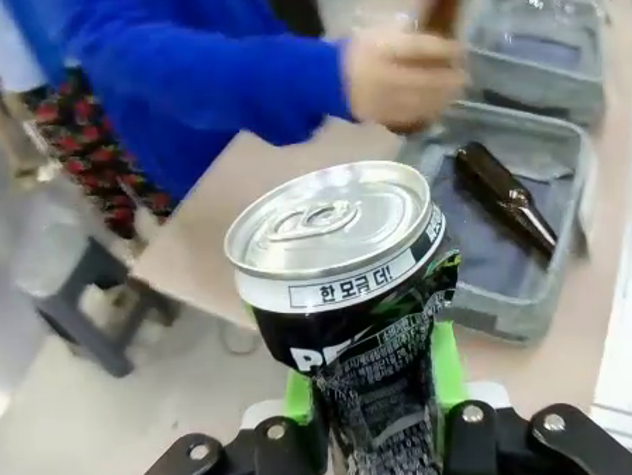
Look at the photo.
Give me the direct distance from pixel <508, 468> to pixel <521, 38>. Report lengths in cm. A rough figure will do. Around 91 centimeters.
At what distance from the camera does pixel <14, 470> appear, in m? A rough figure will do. Estimated at 1.21 meters.
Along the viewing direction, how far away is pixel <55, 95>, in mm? Maybe 1207 millimeters.
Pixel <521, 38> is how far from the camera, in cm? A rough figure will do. About 83 centimeters from the camera.
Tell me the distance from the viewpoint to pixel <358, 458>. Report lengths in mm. Close to 132 millimeters.
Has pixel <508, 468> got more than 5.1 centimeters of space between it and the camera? yes
